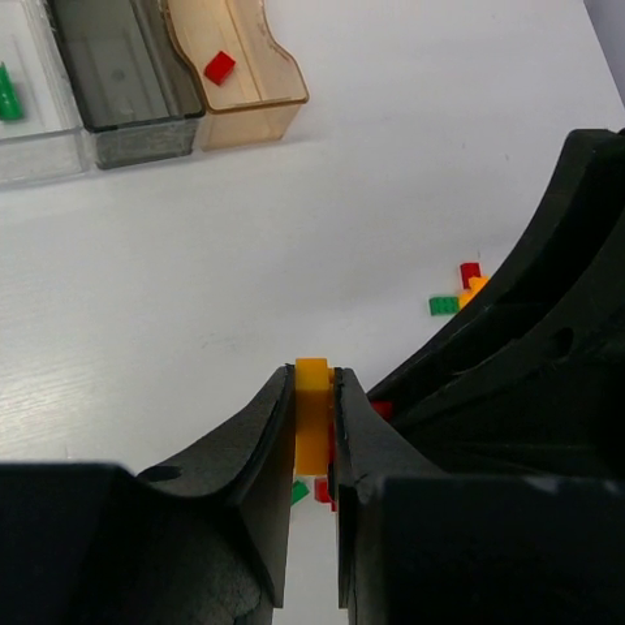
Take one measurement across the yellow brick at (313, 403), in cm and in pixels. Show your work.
Physical size ≈ 3.4 cm
Edge pixels: (313, 358), (313, 475)
Size in pixels = 475 − 358 = 117 px
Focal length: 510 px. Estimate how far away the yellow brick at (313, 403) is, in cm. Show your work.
Distance from the camera = focal length × physical size / size in pixels = 510 × 3.4 / 117 = 14.8 cm
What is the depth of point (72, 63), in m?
0.390
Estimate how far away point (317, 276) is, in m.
0.430
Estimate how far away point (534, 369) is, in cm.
12.3
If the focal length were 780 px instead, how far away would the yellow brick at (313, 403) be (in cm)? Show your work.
Distance from the camera = focal length × physical size / size in pixels = 780 × 3.4 / 117 = 22.7 cm
